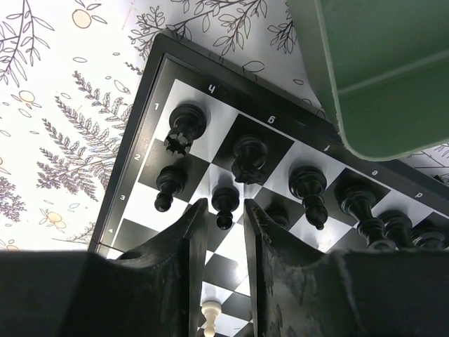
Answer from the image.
- lens-to-green tray located at (379, 70) distance: 0.130m.
- lens-to-black pawn located at (224, 202) distance: 0.149m.
- lens-to-board located at (144, 129) distance: 0.137m.
- the green tray located at (379, 70) L/R of the gripper: Right.
- end effector lateral offset to the board located at (144, 129): Left 0.040m.
